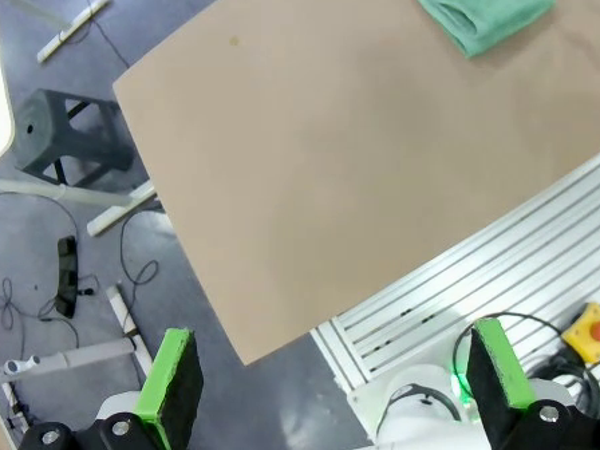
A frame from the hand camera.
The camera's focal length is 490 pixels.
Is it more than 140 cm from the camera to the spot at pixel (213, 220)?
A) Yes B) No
B

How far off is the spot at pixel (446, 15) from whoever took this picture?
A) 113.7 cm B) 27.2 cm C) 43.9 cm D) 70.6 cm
D

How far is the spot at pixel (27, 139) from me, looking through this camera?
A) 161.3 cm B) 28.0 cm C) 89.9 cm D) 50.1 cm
A

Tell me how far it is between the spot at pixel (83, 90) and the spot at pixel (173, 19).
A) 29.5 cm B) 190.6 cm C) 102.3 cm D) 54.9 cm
D

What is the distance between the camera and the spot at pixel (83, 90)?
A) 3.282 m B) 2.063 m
B

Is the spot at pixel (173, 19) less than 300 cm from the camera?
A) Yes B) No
A

